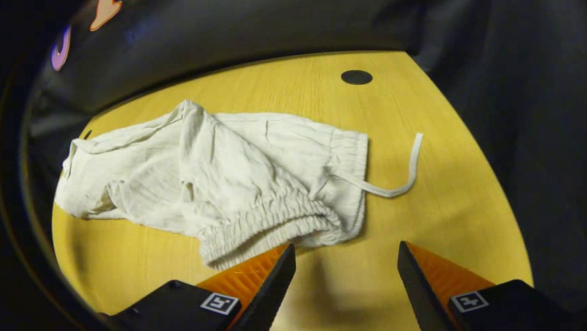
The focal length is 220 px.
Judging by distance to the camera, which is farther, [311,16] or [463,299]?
[311,16]

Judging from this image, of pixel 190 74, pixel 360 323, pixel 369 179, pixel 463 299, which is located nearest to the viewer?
pixel 463 299

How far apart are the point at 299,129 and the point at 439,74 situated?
39.1 cm

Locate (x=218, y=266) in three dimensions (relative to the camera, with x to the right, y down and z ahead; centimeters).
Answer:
(-7.6, 10.4, 17.1)

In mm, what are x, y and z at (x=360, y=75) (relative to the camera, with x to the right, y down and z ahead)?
(109, -179, 332)

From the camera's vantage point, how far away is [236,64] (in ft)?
1.454

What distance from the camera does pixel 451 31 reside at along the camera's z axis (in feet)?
0.883

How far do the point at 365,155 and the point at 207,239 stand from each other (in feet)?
0.618

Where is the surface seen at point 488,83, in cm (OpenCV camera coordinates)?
(43.0, -21.9, 30.2)

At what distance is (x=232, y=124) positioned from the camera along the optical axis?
0.280 metres

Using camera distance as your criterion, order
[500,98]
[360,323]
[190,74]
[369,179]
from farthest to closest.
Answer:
1. [190,74]
2. [500,98]
3. [369,179]
4. [360,323]

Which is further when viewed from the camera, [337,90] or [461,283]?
[337,90]

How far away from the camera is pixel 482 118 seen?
36.1 centimetres

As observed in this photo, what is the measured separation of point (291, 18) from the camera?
1.026 feet

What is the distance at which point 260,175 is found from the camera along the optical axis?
203 mm

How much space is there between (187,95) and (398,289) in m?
0.501

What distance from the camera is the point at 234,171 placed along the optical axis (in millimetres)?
216

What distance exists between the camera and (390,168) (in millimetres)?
211

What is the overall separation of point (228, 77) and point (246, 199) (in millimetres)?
342

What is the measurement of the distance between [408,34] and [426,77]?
0.123 meters

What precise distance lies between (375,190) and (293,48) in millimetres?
379

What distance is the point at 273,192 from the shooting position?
0.622 ft

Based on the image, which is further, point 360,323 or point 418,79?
point 418,79
